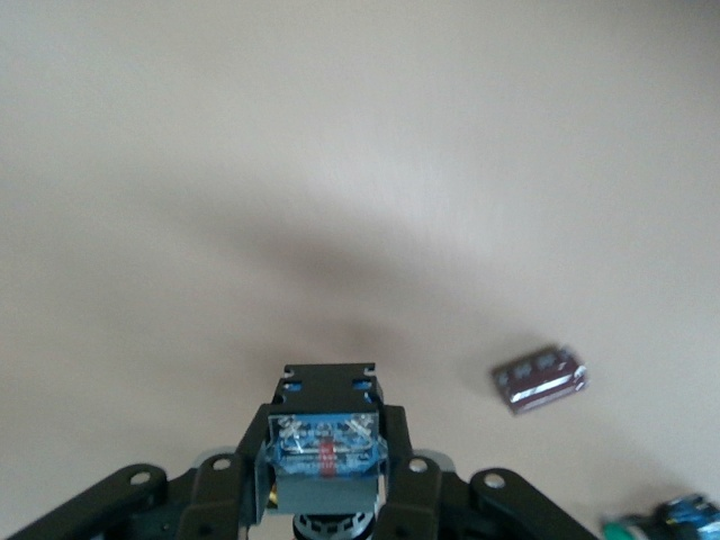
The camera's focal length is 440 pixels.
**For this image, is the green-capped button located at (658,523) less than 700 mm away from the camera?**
yes

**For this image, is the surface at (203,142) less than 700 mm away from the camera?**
yes

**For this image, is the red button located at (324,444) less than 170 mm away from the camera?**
yes

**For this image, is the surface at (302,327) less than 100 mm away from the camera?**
no

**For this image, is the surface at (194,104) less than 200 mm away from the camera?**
no

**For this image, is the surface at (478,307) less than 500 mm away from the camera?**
yes

